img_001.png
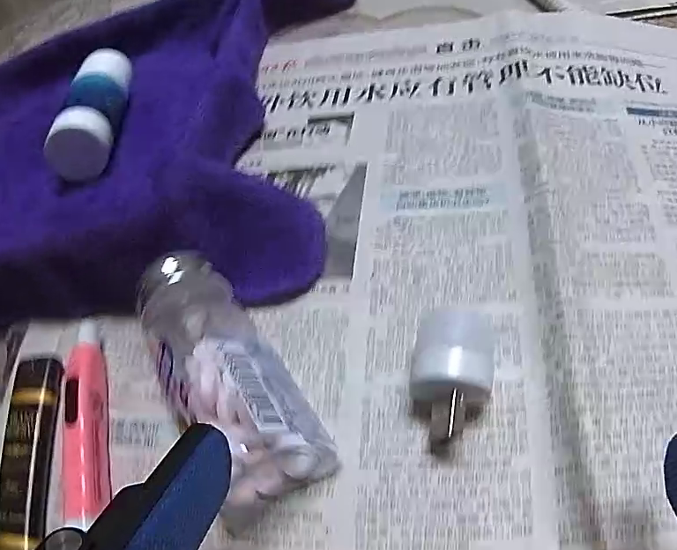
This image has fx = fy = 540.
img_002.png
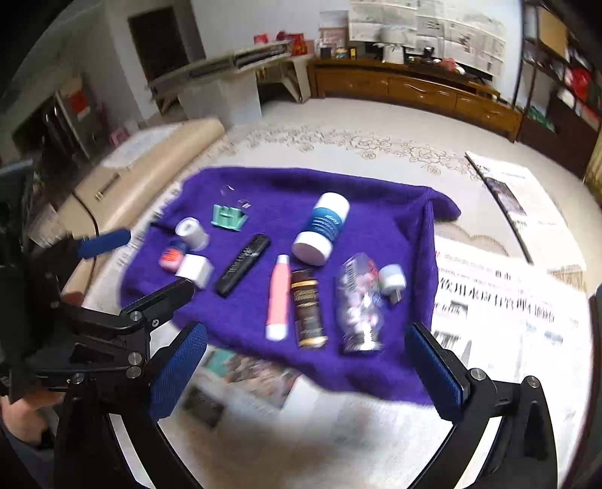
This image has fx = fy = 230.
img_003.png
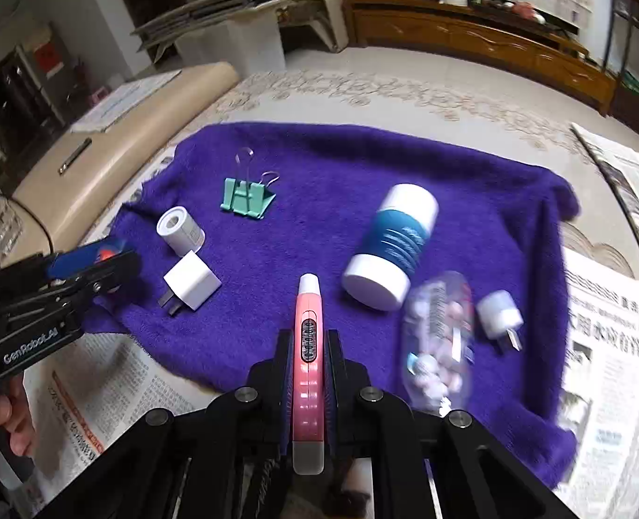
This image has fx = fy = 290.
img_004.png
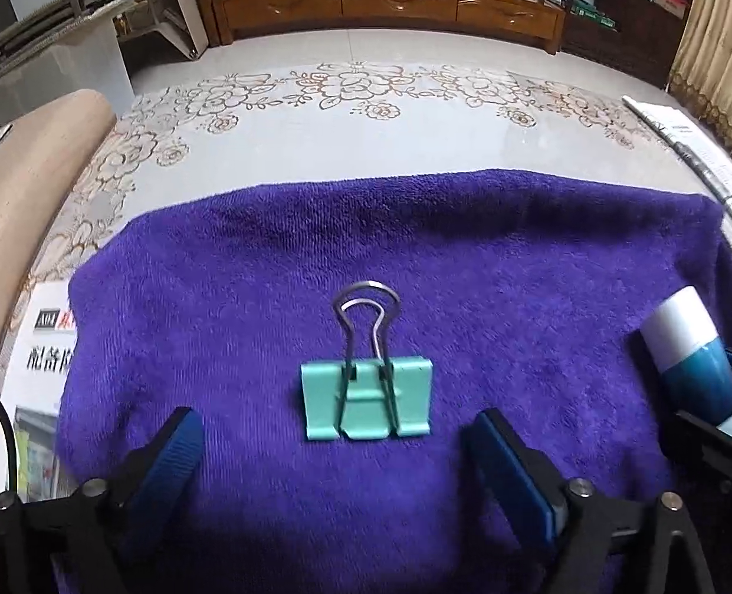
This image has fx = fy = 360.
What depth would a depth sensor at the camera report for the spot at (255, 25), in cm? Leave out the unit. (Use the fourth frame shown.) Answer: 134.2
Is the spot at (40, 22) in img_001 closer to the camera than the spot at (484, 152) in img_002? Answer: Yes.
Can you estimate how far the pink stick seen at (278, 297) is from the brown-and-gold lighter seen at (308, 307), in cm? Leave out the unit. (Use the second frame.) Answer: 2.9
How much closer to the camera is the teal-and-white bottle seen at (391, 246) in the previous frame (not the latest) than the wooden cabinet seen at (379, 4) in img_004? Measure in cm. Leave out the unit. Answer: 116.2
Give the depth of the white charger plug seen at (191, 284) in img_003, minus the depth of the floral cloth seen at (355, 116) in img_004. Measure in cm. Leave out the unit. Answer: -5.9
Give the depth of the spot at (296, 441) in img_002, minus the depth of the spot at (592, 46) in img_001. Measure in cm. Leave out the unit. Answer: -10.0
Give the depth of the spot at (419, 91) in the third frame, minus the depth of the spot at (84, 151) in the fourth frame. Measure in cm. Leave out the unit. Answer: 10.6
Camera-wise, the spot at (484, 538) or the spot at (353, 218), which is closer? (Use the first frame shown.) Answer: spot at (484, 538)
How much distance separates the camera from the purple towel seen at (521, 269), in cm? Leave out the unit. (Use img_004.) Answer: 15.6
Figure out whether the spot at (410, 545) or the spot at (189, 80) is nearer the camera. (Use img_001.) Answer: spot at (410, 545)
